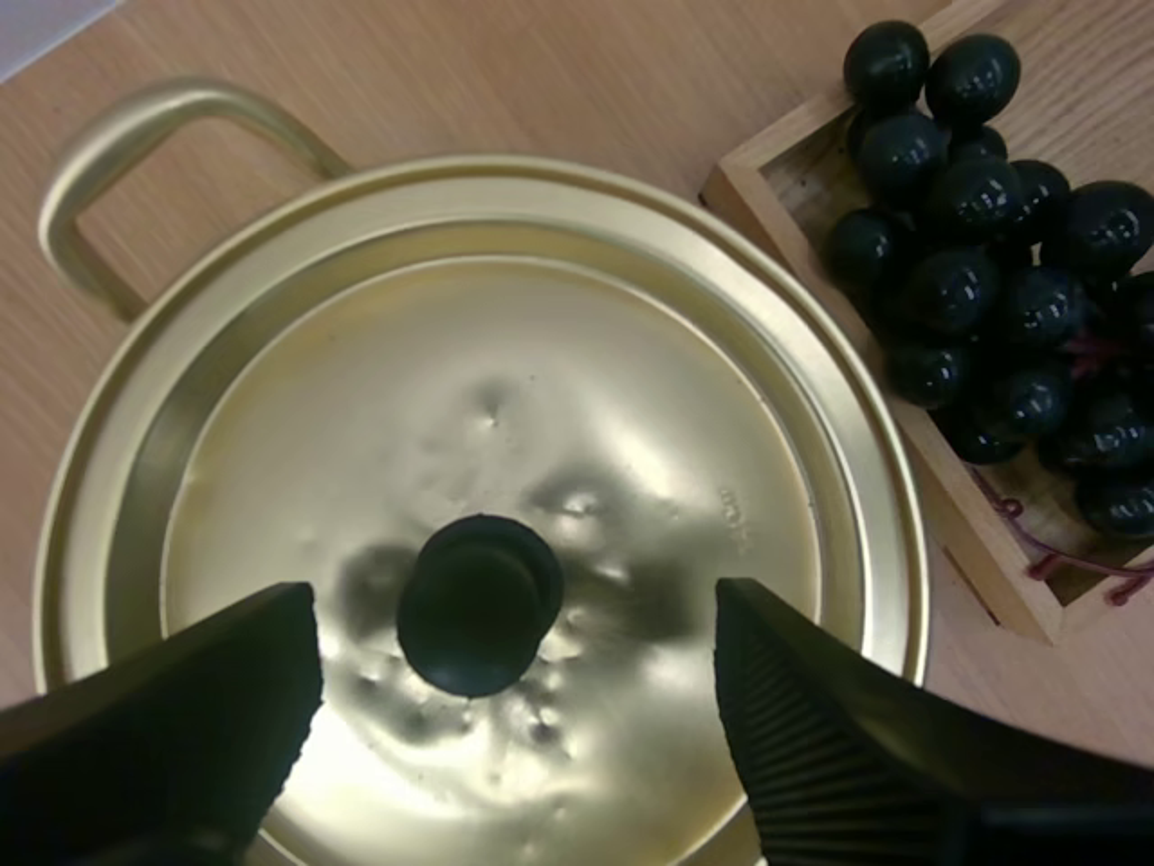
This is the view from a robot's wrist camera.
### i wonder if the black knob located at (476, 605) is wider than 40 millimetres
No

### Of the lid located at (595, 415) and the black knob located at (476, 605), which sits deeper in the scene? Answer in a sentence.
The lid is the more distant one.

